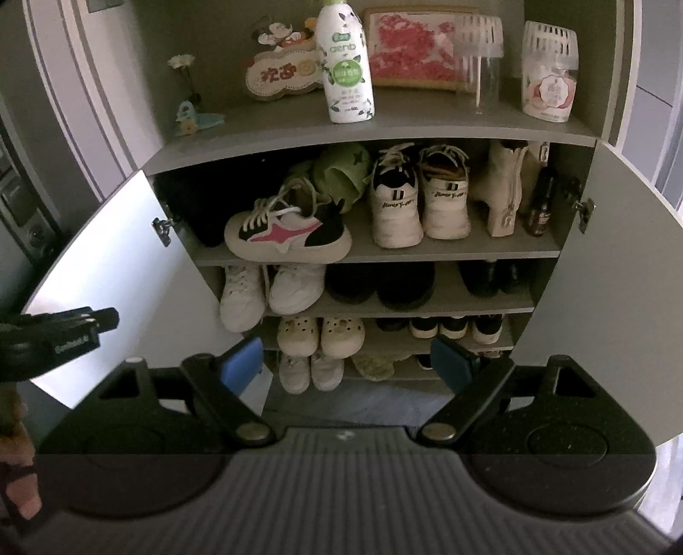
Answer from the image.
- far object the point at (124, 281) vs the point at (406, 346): the point at (406, 346)
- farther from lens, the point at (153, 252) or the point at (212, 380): the point at (153, 252)
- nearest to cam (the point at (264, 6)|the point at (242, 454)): the point at (242, 454)
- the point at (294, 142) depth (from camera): 39.4 cm
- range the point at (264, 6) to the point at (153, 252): 50.1 cm
